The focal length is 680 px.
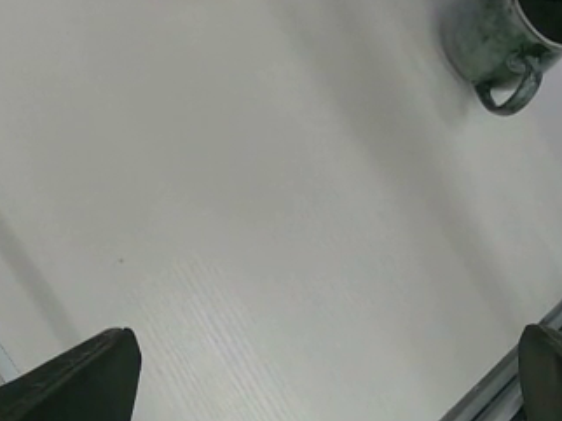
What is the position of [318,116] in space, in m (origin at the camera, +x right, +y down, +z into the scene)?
(0.028, -0.069, 0.506)

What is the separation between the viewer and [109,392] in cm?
13.2

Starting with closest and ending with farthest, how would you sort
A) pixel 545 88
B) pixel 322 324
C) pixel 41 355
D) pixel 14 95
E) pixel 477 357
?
pixel 41 355, pixel 14 95, pixel 322 324, pixel 477 357, pixel 545 88

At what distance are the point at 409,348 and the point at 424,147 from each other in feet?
0.536

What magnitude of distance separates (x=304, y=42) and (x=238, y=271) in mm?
187

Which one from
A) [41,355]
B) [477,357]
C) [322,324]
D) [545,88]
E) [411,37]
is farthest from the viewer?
[545,88]

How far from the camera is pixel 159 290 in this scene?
416 mm

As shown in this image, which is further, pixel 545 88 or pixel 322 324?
pixel 545 88

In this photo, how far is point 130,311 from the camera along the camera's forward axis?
40.4 centimetres

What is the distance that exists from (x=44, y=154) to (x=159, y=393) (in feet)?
0.508

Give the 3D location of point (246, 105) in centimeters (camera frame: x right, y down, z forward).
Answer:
(-2.3, -7.2, 48.1)

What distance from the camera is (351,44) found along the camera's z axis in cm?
54.0

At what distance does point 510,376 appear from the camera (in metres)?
0.525

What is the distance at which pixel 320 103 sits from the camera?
510mm

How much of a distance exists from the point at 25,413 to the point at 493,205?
1.690 ft

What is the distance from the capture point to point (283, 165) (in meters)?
0.481

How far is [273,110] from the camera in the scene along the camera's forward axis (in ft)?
1.606

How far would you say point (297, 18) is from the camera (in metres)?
0.523

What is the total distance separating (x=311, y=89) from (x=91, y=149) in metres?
0.171

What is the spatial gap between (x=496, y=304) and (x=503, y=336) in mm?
26

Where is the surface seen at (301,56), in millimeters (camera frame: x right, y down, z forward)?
(15, -113, 514)
